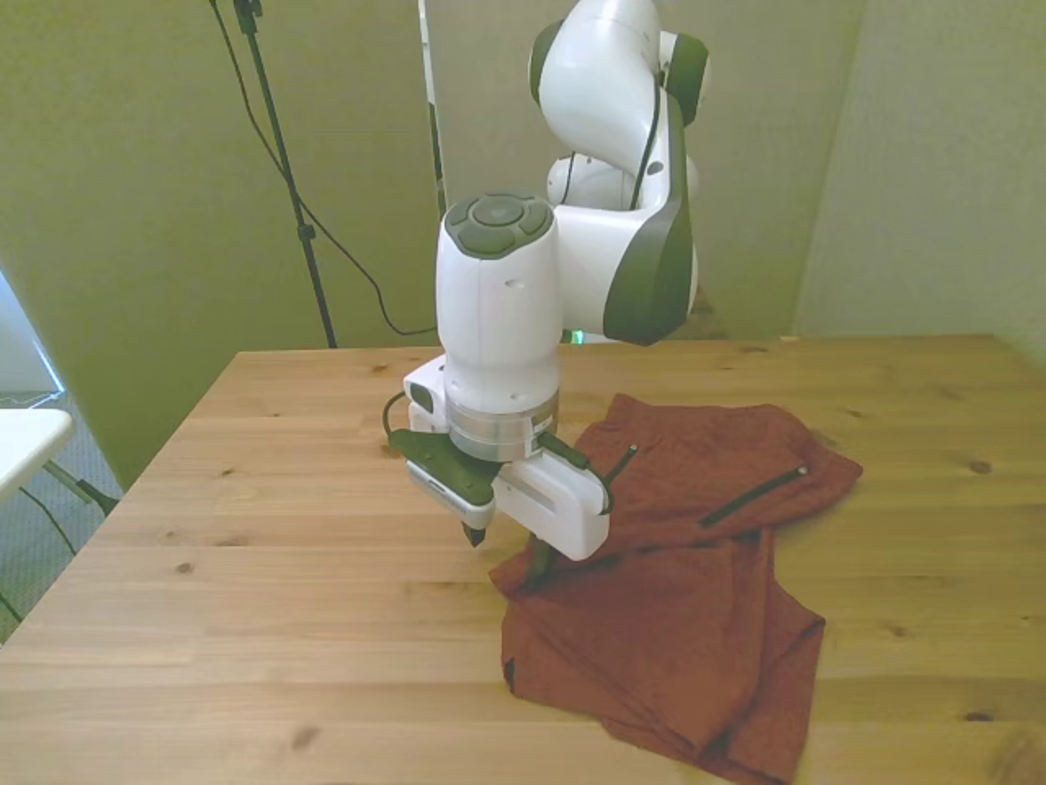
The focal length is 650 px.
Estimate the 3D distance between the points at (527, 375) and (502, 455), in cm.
7.1
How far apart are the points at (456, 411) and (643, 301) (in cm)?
15.4
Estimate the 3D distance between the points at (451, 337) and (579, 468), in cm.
13.0
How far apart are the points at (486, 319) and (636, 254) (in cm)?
12.6
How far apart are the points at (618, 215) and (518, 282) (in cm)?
13.2
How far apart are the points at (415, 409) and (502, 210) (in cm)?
21.3
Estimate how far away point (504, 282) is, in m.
0.393
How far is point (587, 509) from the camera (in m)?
0.474
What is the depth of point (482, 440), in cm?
47.1
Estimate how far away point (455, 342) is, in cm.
42.9
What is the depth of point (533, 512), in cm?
50.8
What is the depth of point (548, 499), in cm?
48.9
